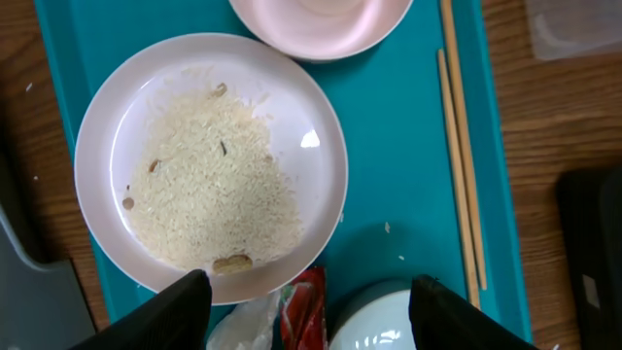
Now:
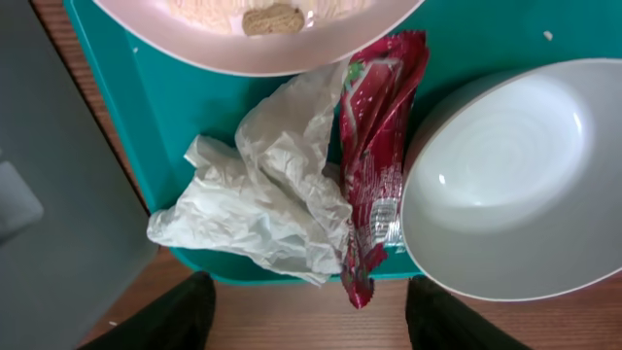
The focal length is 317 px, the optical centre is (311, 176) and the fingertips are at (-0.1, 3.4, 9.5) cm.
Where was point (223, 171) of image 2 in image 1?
out of view
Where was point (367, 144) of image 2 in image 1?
[298, 343]
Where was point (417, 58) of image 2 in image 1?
[321, 284]
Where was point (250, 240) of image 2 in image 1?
out of view
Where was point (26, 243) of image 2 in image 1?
out of view
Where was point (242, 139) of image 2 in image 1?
[211, 349]
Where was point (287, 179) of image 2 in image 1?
out of view
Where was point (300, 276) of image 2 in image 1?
out of view
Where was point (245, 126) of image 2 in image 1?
[213, 340]
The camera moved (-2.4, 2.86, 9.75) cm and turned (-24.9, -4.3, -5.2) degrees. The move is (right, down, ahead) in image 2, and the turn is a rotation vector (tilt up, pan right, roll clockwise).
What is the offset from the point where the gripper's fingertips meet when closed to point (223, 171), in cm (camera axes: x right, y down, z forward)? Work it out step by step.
Match in image 1: out of view, so can't triangulate
Depth by eye ≈ 15.7 cm
Right of the camera = (x − centre x) × depth ÷ focal length = (223 − 311) × 15.7 ÷ 317 = -4.4 cm
Down from the camera = (y − centre y) × depth ÷ focal length = (171 − 176) × 15.7 ÷ 317 = -0.2 cm
Offset = (right, down, depth) − fingertips = (-4.4, -0.2, 15.7) − (-0.1, 3.4, 9.5) = (-4.3, -3.6, 6.2) cm
Between the fingers? no
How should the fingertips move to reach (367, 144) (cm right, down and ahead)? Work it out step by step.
Match in image 1: (298, 343)
Lens distortion: small
Corrected for the turn = (298, 343) rotated by (24.9, 4.3, 5.2) degrees = (315, 191)
Disparity in x = 315 − 367 = -52 px
Pixels from centre = 315 − 311 = 4 px
Depth = (focal length × move right − pixels from centre × move ahead) ÷ disparity = (317 × (-2.4) − 4 × 9.75) ÷ (-52) = (-760.8 − 39) ÷ (-52) = -799.8 ÷ (-52) = 15.4 cm
Right of the camera = (x − centre x) × depth ÷ focal length = (367 − 311) × 15.4 ÷ 317 = 2.7 cm
Down from the camera = (y − centre y) × depth ÷ focal length = (144 − 176) × 15.4 ÷ 317 = -1.6 cm
Offset = (right, down, depth) − fingertips = (2.7, -1.6, 15.4) − (-0.1, 3.4, 9.5) = (2.8, -5.0, 5.9) cm
Between the fingers? no
